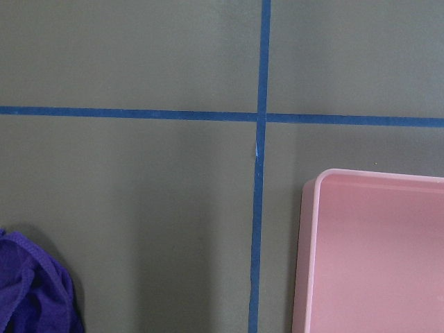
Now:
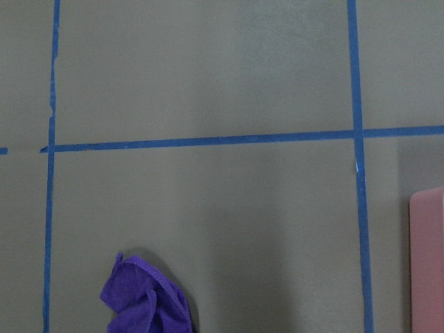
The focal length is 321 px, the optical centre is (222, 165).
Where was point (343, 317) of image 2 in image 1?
[230, 301]
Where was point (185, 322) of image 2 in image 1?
[64, 304]
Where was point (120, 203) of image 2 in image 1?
[5, 174]
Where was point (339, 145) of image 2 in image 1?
[241, 127]
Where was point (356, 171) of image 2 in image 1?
[256, 155]
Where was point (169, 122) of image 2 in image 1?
[66, 88]
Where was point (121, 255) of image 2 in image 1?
[3, 231]
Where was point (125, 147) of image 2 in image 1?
[15, 112]
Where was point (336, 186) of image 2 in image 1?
[235, 169]
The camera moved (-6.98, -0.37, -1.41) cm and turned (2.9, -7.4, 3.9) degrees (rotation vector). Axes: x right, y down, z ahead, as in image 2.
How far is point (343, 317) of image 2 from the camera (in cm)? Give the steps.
Match in image 1: (230, 301)
Lens distortion: small
Without the rotation = (230, 301) rotated by (-2.9, 7.4, -3.9) degrees = (283, 320)
Shift in x = 283 - 343 = -60 px
Pixels from centre = 283 - 222 = 61 px
Depth = (focal length * move right - pixels from centre * move ahead) / shift = (321 * (-6.98) - 61 * (-1.41)) / (-60) = (-2240.58 - (-86.01)) / (-60) = -2154.57 / (-60) = 35.9 cm
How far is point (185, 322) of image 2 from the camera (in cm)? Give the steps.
Match in image 1: (64, 304)
Lens distortion: small
Without the rotation = (64, 304) rotated by (-2.9, 7.4, -3.9) degrees = (119, 325)
Shift in x = 119 - 185 = -66 px
Pixels from centre = 119 - 222 = -103 px
Depth = (focal length * move right - pixels from centre * move ahead) / shift = (321 * (-6.98) - (-103) * (-1.41)) / (-66) = (-2240.58 - 145.23) / (-66) = -2385.81 / (-66) = 36.1 cm
